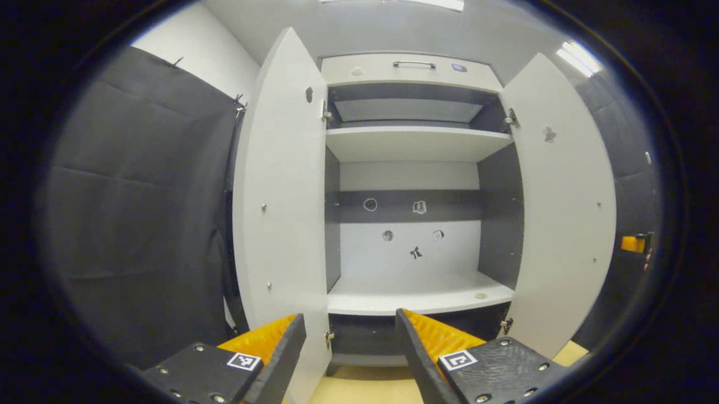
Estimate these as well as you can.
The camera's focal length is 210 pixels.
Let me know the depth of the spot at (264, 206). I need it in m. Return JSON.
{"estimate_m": 0.212}

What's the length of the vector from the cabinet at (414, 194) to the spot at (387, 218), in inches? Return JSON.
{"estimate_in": 5.2}

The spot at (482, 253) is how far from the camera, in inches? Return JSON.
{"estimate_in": 24.5}

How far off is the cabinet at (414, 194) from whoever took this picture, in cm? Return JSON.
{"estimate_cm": 68.2}

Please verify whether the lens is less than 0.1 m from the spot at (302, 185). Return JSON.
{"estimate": false}

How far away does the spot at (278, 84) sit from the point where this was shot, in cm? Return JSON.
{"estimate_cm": 22.4}

